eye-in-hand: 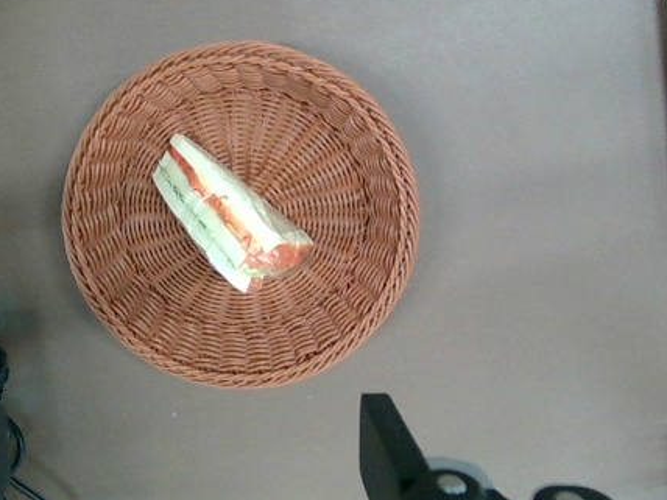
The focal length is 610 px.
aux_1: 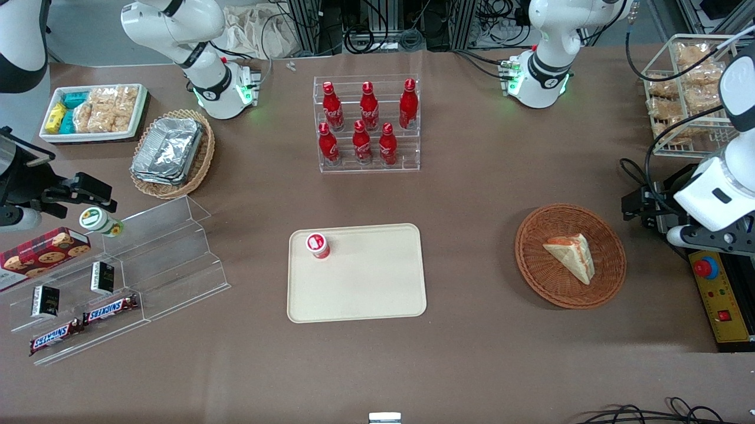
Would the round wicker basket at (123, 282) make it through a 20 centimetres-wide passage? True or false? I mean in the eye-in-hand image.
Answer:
False.
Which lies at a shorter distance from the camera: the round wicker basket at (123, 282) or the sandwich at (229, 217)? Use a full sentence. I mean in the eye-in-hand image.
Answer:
The round wicker basket at (123, 282) and the sandwich at (229, 217) differ in depth, and the closer of them is the sandwich.
